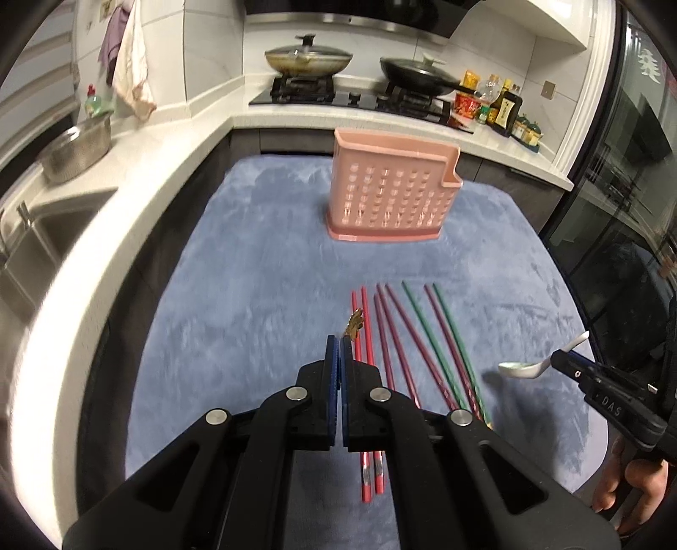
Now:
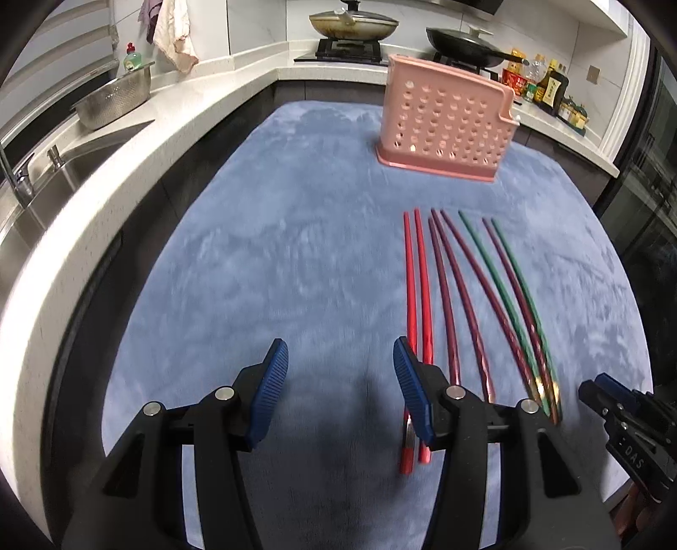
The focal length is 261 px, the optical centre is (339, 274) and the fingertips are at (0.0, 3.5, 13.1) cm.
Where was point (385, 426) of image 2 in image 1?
[347, 469]
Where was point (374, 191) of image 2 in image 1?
[326, 271]
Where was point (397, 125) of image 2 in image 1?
[344, 203]
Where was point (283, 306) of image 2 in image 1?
[259, 389]
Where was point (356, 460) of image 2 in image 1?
[329, 495]
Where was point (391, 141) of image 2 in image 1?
[339, 217]
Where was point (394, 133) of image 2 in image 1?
[341, 210]
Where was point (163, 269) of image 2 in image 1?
[153, 357]
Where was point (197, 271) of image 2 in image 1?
[184, 360]
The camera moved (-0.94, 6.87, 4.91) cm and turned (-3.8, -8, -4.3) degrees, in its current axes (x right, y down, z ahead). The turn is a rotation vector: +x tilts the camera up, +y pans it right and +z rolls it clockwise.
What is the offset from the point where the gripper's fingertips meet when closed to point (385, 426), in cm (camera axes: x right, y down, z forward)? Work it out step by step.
In image 1: (347, 469)
Lens distortion: too large to triangulate
Depth by eye ≈ 15.3 cm
Right of the camera ≈ 3.2 cm
Down from the camera ≈ 10.3 cm
Offset = (right, down, depth) - fingertips = (3.2, 10.3, 15.3) - (0.0, 3.5, 13.1) = (3.2, 6.8, 2.2) cm
Would the fingertips close on that exact spot? no
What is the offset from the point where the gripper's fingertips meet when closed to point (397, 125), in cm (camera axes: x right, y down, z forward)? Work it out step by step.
In image 1: (344, 203)
Lens distortion: too large to triangulate
Depth by eye ≈ 27.3 cm
Right of the camera ≈ 7.1 cm
Down from the camera ≈ -18.1 cm
Offset = (right, down, depth) - fingertips = (7.1, -18.1, 27.3) - (0.0, 3.5, 13.1) = (7.1, -21.6, 14.2) cm
Would the fingertips close on that exact spot? no
